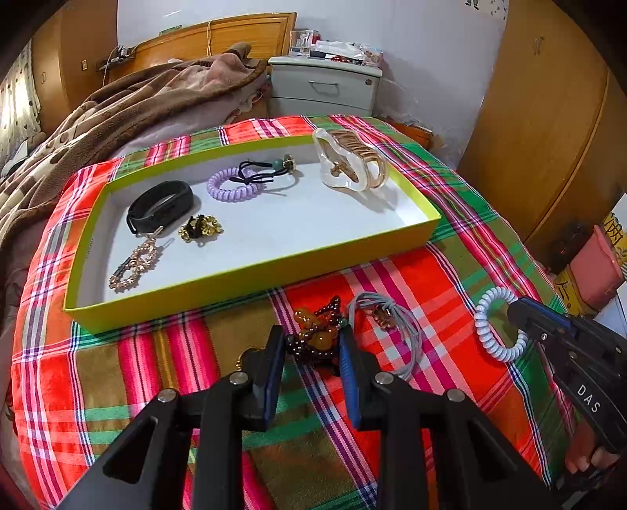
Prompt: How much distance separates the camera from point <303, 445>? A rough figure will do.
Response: 10 centimeters.

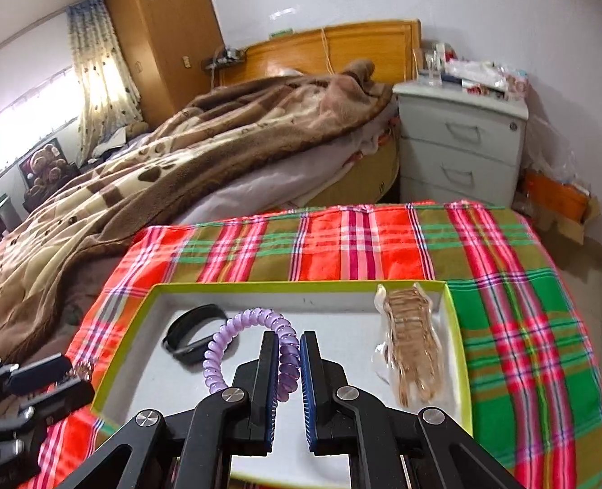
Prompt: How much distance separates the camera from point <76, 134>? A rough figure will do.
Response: 162 centimeters.

